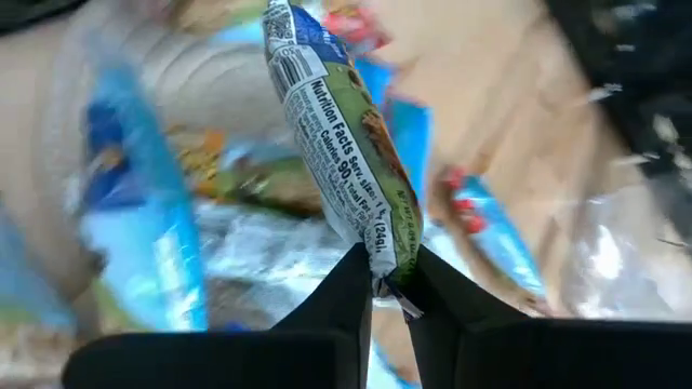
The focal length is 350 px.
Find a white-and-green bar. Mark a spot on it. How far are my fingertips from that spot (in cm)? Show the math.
Where the fingertips would meet: at (383, 254), depth ≈ 10.9 cm
White-and-green bar: at (341, 151), depth ≈ 10.1 cm
Ahead = object depth - fingertip depth = 10.1 - 10.9 = -0.8 cm
Right of the fingertips ≈ -1.3 cm
Down from the fingertips ≈ -3.1 cm
Straight-line distance = √(ahead² + right² + down²) = √((-0.8)² + (-1.3)² + (-3.1)²) = 3.5 cm
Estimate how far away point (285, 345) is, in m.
0.035
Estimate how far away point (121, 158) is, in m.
0.105
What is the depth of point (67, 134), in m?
0.140
